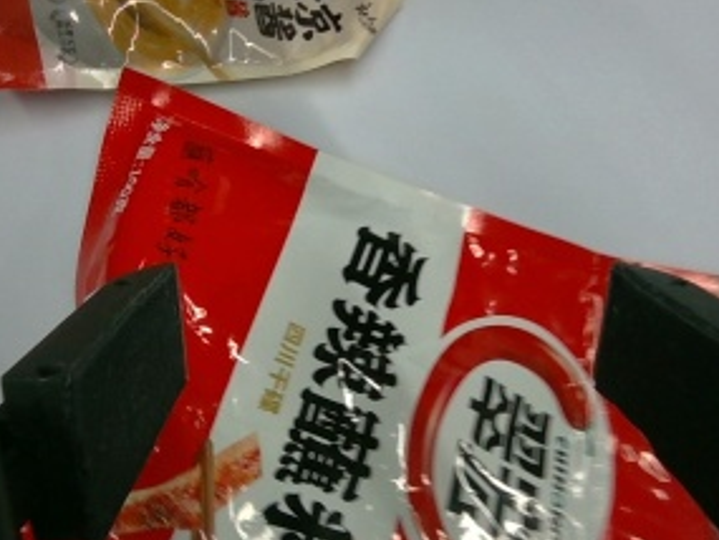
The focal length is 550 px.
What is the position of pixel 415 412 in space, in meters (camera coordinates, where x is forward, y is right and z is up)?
(0.164, 0.016, -0.042)

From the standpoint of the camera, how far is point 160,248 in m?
0.150

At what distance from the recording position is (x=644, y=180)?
0.219m

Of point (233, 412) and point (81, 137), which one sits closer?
point (233, 412)

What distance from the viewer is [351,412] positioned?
6.31 inches

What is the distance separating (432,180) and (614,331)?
11.7cm

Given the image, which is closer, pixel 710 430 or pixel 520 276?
pixel 710 430

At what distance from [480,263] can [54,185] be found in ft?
0.470

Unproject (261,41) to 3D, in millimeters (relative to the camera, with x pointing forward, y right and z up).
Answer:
(198, -36, 84)

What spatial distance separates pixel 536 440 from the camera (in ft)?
0.558

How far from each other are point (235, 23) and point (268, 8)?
1.6 cm

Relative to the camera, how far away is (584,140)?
0.221 meters

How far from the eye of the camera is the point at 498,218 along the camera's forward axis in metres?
0.199

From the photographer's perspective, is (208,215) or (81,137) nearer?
(208,215)

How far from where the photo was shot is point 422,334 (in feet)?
0.577

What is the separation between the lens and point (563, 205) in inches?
8.17

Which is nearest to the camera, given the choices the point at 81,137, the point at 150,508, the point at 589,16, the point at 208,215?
the point at 150,508

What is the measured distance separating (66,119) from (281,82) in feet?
0.248

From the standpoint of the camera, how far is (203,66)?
7.47 inches

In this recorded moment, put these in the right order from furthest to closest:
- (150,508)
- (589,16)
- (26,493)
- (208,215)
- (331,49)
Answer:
(589,16) > (331,49) > (208,215) > (150,508) > (26,493)

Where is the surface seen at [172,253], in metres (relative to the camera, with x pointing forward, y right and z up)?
(0.150, -0.052, 0.005)

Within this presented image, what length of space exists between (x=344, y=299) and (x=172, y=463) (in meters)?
0.066

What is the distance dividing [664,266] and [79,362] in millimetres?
205
